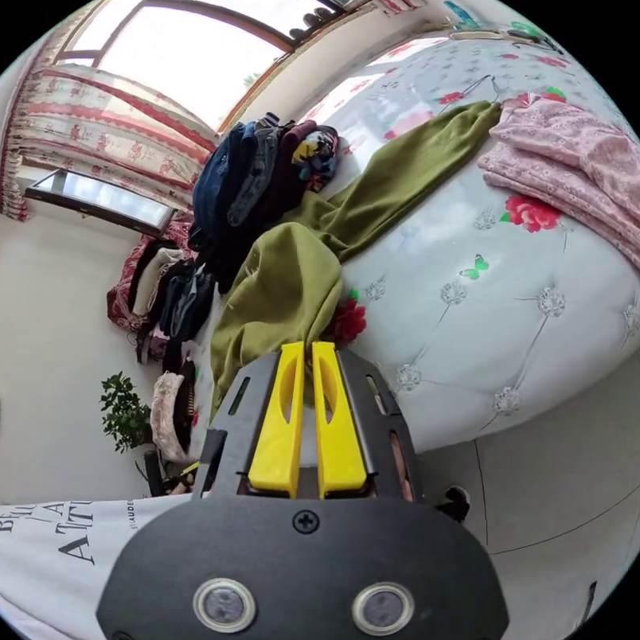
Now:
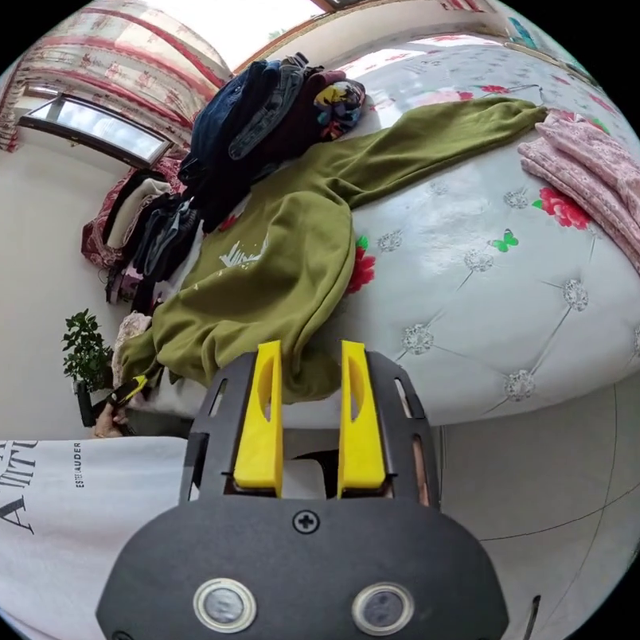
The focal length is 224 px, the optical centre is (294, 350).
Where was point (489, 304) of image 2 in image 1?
[466, 333]
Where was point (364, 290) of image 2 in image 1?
[360, 339]
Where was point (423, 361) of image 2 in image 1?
[415, 396]
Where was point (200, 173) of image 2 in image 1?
[207, 241]
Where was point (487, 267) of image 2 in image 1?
[461, 299]
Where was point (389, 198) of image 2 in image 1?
[371, 248]
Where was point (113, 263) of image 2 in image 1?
[140, 327]
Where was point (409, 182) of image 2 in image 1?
[386, 229]
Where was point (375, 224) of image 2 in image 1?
[362, 276]
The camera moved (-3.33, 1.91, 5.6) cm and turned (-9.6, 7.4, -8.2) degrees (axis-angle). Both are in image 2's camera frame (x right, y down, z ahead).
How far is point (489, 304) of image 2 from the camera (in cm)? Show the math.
Match in image 1: (466, 333)
Lens distortion: too large to triangulate
Depth by eye ≈ 18.9 cm
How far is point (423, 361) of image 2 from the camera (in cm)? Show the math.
Match in image 1: (415, 396)
Lens distortion: too large to triangulate
Depth by eye ≈ 22.9 cm
